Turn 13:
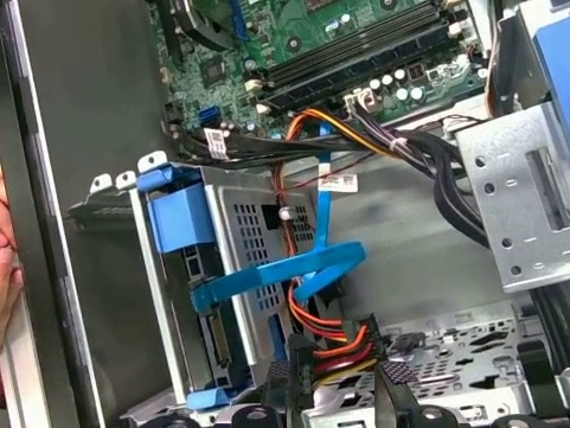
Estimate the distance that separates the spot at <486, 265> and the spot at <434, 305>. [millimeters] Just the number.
47
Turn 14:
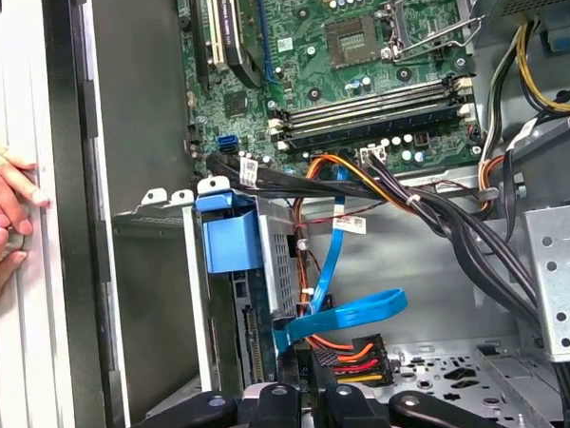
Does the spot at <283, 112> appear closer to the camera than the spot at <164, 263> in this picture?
No.
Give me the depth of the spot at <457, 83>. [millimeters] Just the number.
289
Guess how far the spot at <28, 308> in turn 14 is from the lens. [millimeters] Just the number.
408
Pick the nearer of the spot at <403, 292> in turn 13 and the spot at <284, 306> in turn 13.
spot at <284, 306> in turn 13
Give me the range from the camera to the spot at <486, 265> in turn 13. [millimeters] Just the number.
318
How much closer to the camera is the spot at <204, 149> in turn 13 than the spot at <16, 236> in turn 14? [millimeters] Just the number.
95
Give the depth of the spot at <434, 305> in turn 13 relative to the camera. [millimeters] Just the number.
333
